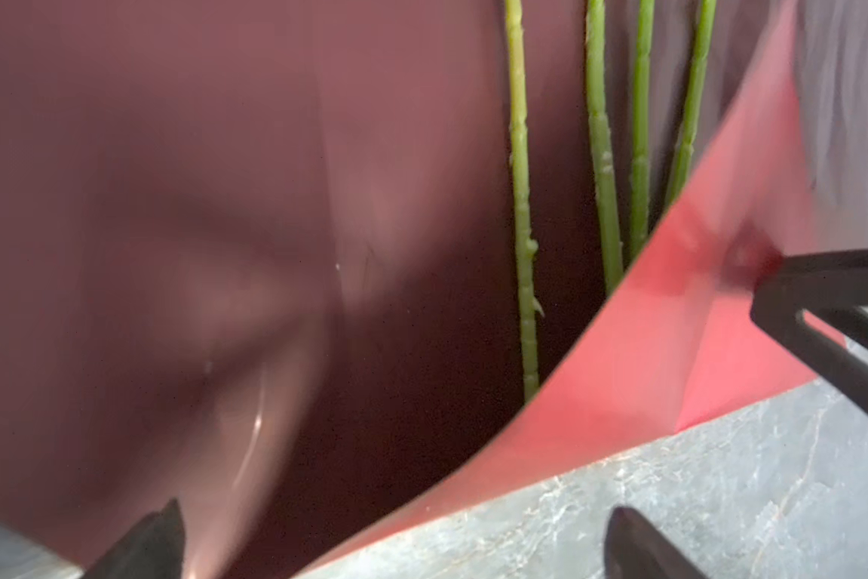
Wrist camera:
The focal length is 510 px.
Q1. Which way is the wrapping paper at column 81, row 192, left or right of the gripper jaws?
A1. left

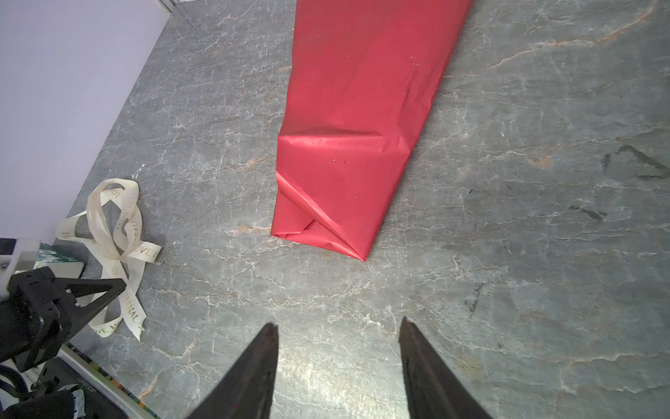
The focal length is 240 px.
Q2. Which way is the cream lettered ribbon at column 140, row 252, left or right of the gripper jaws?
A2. left

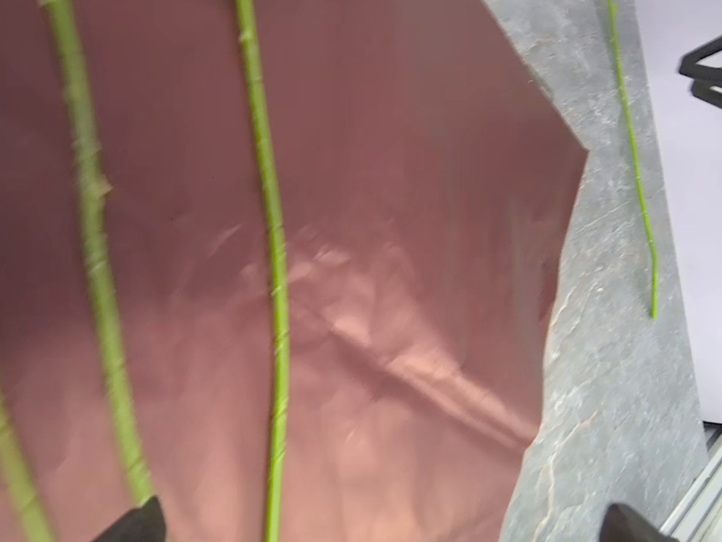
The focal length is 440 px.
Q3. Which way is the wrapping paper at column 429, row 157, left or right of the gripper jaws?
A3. right

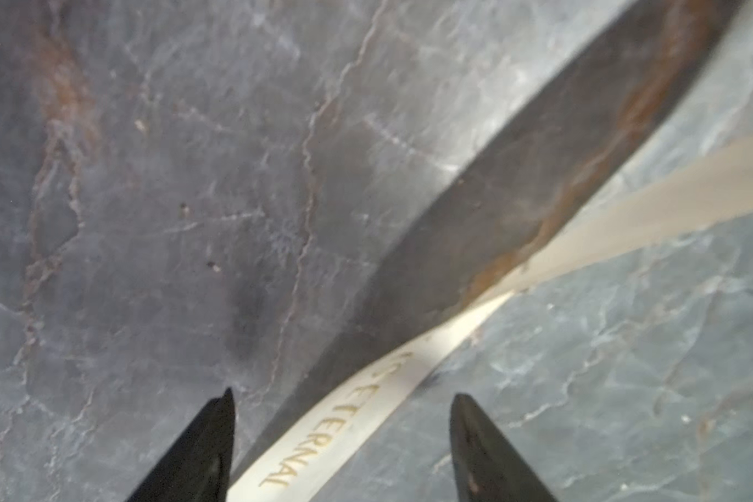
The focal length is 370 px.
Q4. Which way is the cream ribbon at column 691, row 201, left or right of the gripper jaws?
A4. right

